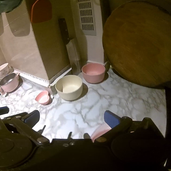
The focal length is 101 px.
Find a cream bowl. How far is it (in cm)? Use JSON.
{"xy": [69, 89], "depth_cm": 47.6}
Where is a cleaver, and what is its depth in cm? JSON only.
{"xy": [70, 46], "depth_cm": 44.0}
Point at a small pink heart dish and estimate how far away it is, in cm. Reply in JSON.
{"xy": [42, 97], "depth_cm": 45.8}
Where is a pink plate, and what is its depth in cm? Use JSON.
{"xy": [99, 132], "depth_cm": 26.4}
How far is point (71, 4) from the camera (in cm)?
36.2
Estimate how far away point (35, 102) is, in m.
0.440
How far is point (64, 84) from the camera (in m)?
0.475
